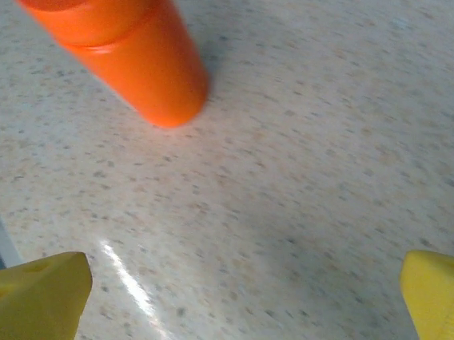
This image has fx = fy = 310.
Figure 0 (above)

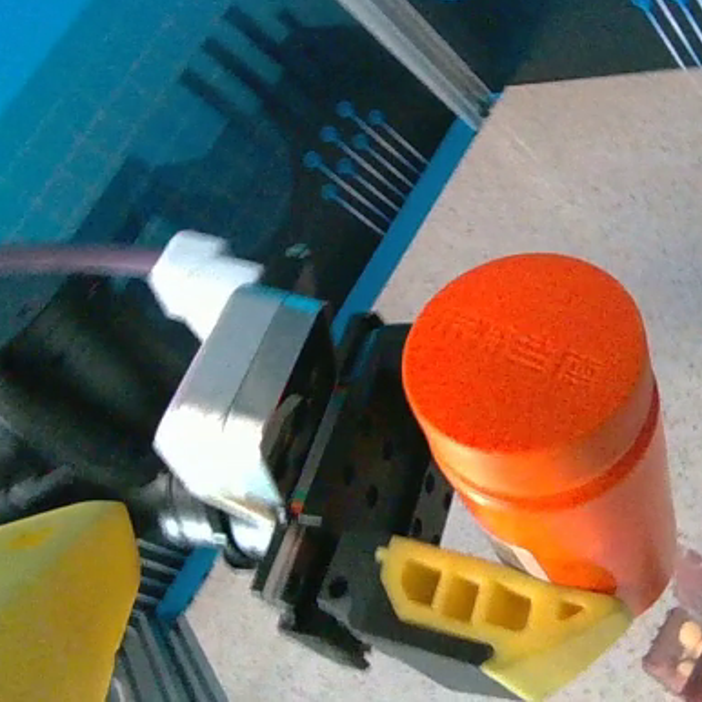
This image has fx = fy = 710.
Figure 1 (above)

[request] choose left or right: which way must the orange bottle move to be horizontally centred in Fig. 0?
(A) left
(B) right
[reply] (B)
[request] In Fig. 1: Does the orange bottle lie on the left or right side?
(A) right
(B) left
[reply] (A)
